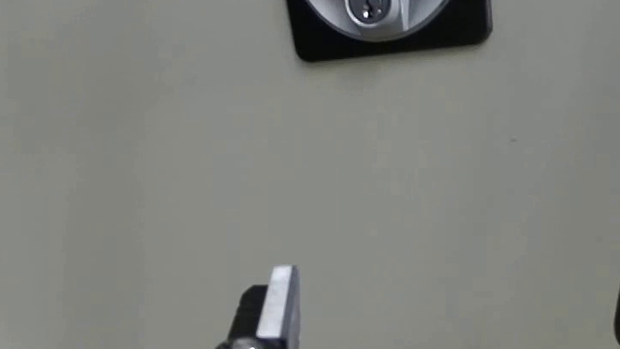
As for point (183,307) and point (479,121), the farther away is point (183,307).
The vector from point (484,212) to point (479,121) has a length of 4.7 centimeters.
The camera is separated from point (505,72) by 25.8 centimeters.
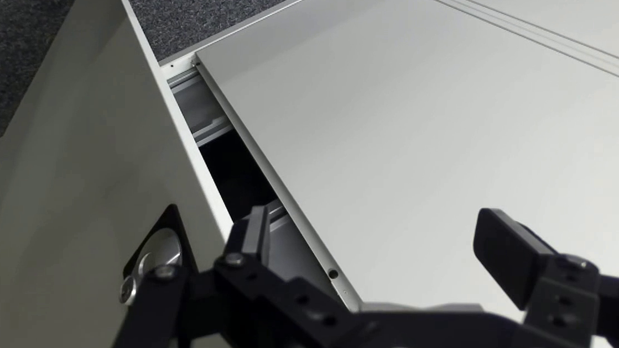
As for the handle at pixel (163,246) and the open door at pixel (91,158), the farther away is the open door.
The vector from the handle at pixel (163,246) to the open door at pixel (91,158) has a length of 29.2 centimeters.
The camera is separated from point (490,32) by 89.3 centimeters.
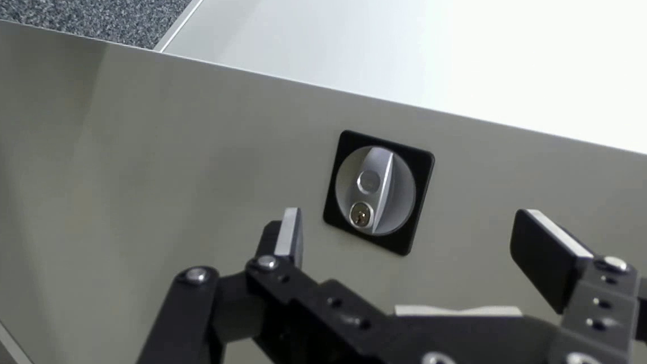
As for the bright panel at pixel (567,45) and the grey cabinet door at pixel (144,186), the farther away is the bright panel.
The vector from point (251,295) to the bright panel at pixel (567,45) has a length of 74.1 centimeters.
The camera is separated from point (594,198) by 24.8 centimeters.
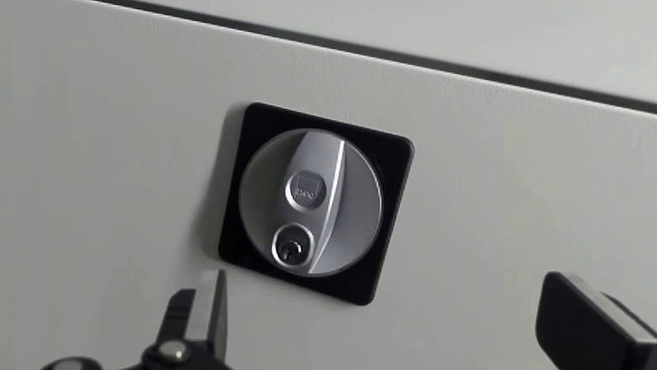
As for the silver knob at pixel (312,202) and point (2,282), the farther away is point (2,282).
The vector from the silver knob at pixel (312,202) to point (2,282) has a length of 21.7 centimeters.
The camera is separated from point (158,369) by 10.5 centimeters.
